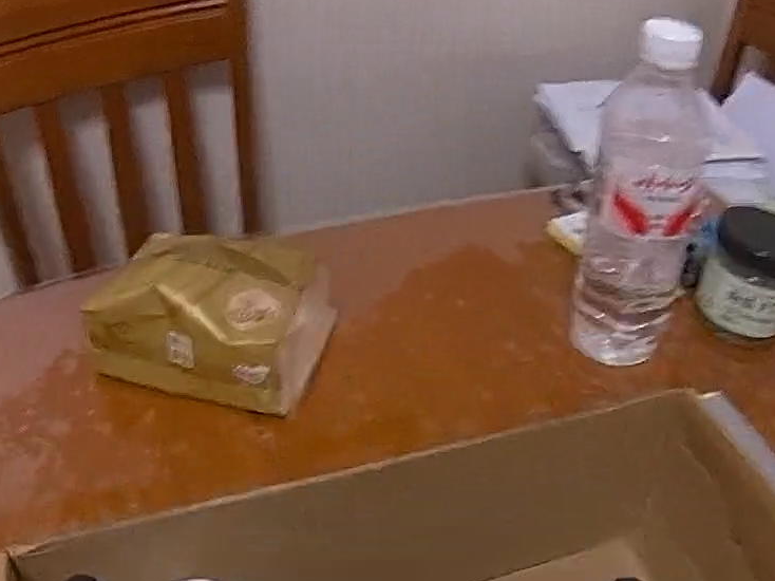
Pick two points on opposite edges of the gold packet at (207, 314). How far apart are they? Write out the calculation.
True size ≈ 9.6 cm
Edge pixels: (190, 398), (224, 238)
Size in pixels = √((224 − 190)² + (398 − 238)²) = 164 px
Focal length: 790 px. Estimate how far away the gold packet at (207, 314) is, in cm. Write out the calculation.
Distance from the camera = focal length × true size / size in pixels = 790 × 9.6 / 164 = 46.2 cm
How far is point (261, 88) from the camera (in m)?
1.023
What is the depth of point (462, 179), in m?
1.245
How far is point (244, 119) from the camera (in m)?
0.988
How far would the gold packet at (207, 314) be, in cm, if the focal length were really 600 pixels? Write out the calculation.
Distance from the camera = focal length × true size / size in pixels = 600 × 9.6 / 164 = 35.1 cm
